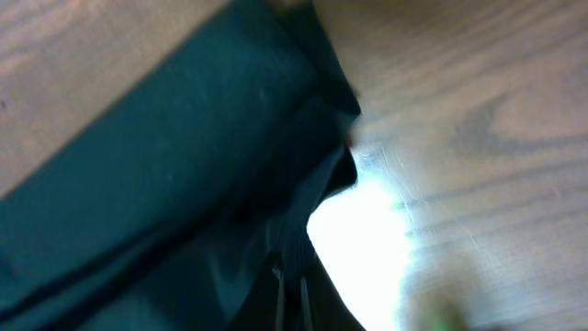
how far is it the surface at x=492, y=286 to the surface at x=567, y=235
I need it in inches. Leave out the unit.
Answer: 2.3
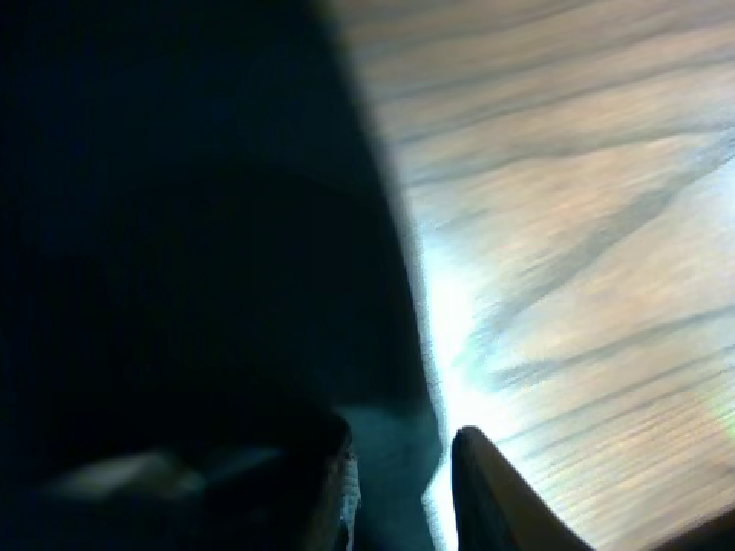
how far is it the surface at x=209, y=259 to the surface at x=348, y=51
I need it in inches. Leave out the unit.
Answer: 2.0
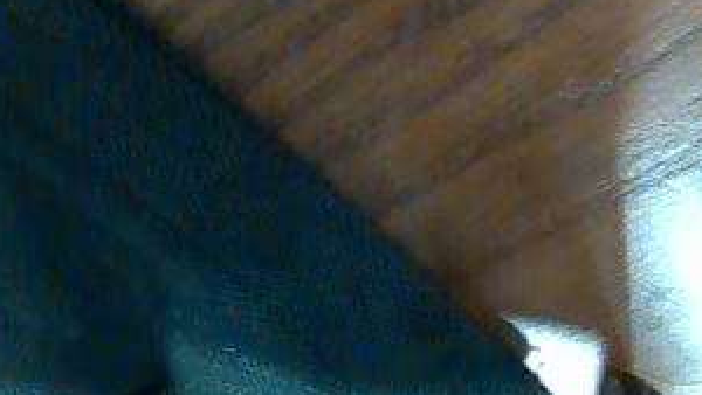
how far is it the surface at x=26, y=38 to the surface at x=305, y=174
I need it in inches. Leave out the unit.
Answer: 1.2
